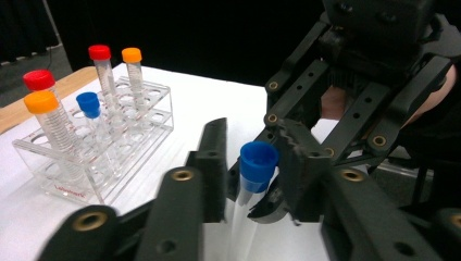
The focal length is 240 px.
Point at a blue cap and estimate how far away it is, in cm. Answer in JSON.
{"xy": [258, 152], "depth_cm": 10.8}
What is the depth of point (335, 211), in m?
0.06
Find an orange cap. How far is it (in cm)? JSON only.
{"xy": [40, 100], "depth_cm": 18.7}
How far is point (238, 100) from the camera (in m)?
0.44
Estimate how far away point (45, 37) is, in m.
2.08
